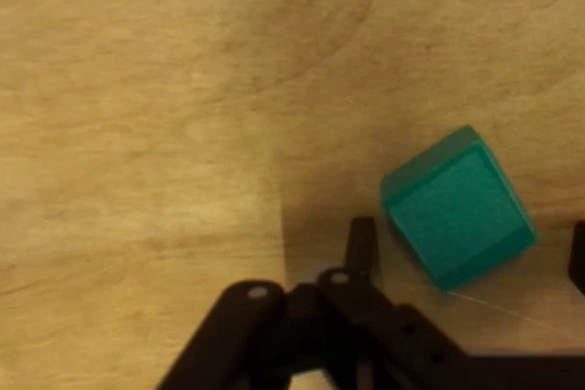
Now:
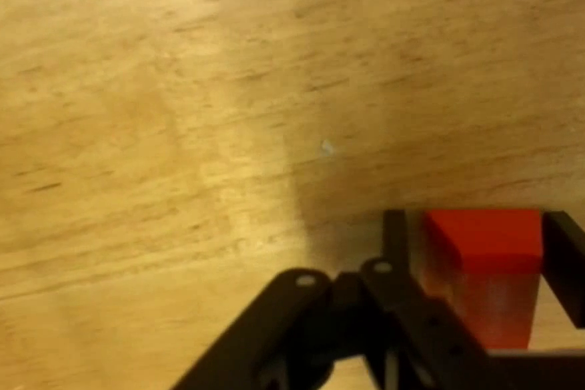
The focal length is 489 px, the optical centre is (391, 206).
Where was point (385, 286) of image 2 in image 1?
on the gripper
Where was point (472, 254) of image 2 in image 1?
moved
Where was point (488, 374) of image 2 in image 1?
on the gripper
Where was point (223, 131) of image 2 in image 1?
out of view
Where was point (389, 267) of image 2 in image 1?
on the gripper
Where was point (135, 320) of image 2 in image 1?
out of view
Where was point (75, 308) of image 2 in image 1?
out of view
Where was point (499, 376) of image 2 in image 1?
on the gripper
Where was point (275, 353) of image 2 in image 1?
on the gripper
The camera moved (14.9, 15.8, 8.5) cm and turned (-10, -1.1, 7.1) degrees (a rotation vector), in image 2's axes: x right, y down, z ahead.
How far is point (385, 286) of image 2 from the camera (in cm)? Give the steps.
Match in image 1: it moves with the camera, so can't triangulate
Estimated depth ≈ 11.6 cm
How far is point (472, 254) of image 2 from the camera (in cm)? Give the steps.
Match in image 1: it moved, so can't triangulate
Estimated depth ≈ 14.0 cm
